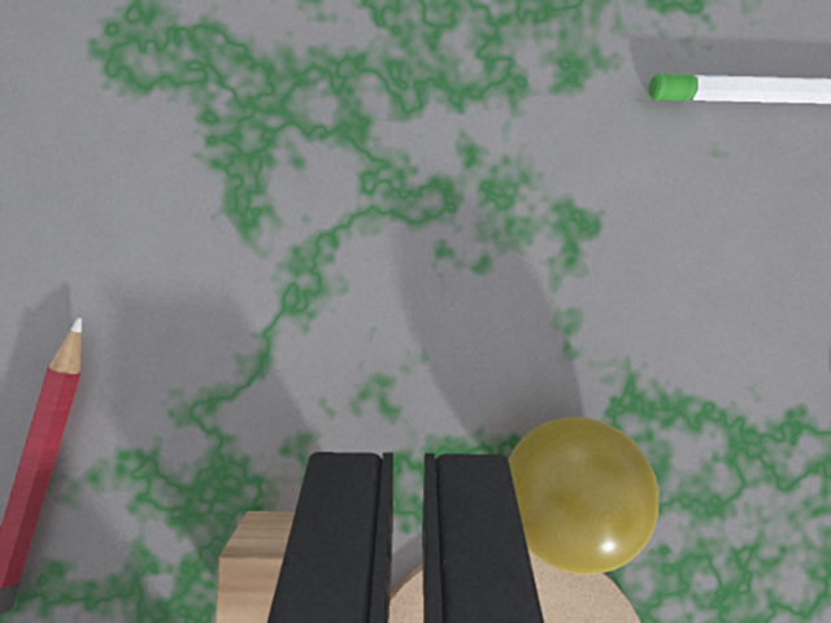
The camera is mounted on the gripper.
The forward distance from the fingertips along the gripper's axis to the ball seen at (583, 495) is 3.2 cm.
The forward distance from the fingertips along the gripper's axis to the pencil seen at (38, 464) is 5.3 cm.
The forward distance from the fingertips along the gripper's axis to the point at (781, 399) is 8.2 cm.
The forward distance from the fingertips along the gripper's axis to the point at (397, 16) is 12.4 cm.
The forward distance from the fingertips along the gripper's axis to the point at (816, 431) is 7.8 cm.
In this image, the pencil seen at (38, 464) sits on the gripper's left.
